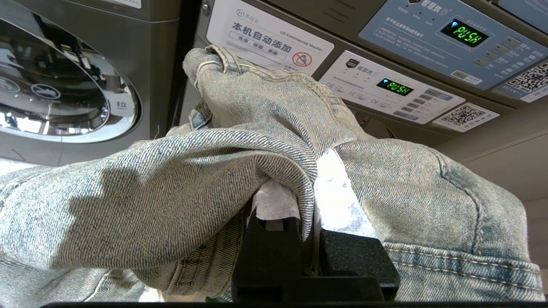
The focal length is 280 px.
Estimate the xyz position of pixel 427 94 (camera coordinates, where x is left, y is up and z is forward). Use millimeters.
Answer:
(-290, 117, 531)

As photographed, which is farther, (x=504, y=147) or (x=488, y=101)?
(x=504, y=147)

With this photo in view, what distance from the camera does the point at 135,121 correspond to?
740mm

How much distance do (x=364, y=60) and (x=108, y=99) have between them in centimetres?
56.9

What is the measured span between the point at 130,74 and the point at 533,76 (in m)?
0.760

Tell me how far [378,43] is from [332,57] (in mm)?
72

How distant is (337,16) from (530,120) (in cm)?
52.3

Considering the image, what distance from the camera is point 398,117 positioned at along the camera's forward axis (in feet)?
1.983

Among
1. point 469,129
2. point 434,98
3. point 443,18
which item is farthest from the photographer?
point 469,129

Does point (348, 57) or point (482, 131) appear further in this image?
point (482, 131)

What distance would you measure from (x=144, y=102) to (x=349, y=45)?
0.497m

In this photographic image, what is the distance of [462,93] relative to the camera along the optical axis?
0.530 meters

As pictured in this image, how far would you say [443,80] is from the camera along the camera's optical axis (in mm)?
495

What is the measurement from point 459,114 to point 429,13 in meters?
0.315

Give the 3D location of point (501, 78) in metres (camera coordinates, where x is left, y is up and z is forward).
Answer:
(-0.400, 0.137, 0.490)

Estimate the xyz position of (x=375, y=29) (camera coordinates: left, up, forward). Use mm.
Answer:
(-147, 185, 409)

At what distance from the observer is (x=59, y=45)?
1.677 ft

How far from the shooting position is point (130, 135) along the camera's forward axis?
2.646 ft

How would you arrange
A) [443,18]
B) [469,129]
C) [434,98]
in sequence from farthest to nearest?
[469,129], [434,98], [443,18]

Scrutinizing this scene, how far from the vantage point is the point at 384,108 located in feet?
1.881

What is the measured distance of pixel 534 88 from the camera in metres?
0.518

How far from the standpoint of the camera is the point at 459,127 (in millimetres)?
655
